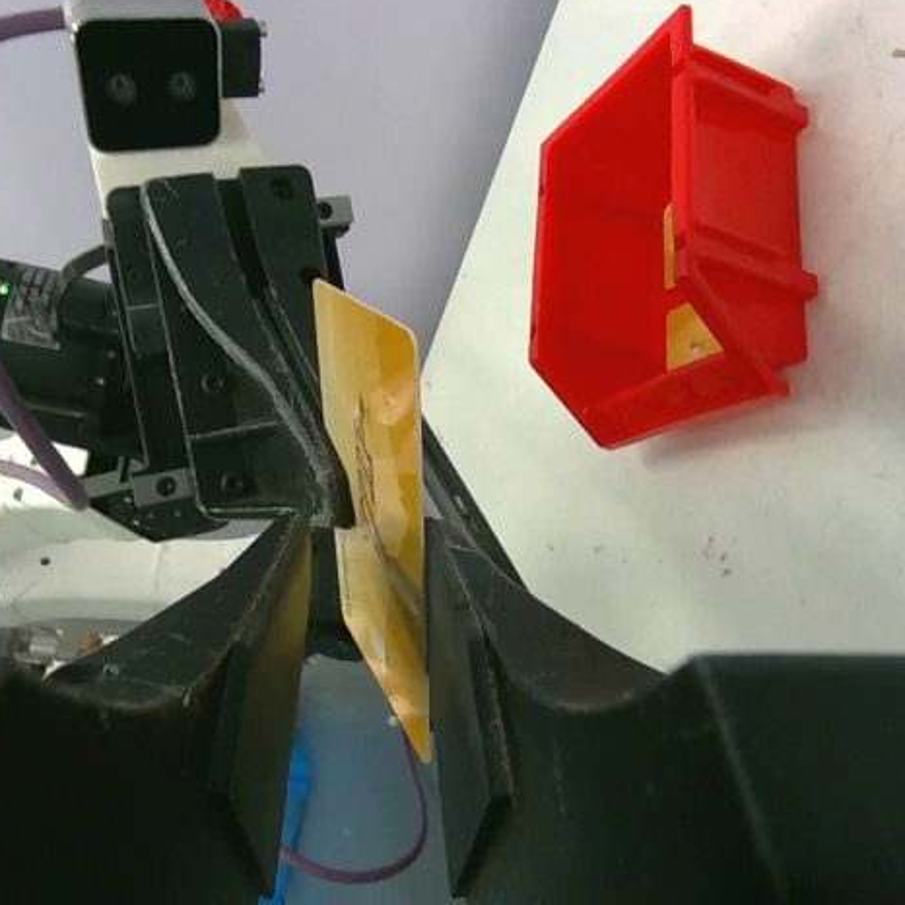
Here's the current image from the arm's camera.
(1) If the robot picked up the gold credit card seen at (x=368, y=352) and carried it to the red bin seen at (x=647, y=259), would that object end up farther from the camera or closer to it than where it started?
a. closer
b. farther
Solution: b
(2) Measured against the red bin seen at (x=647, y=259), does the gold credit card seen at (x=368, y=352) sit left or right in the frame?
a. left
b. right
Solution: a
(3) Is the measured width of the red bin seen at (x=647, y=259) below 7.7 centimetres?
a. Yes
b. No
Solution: b
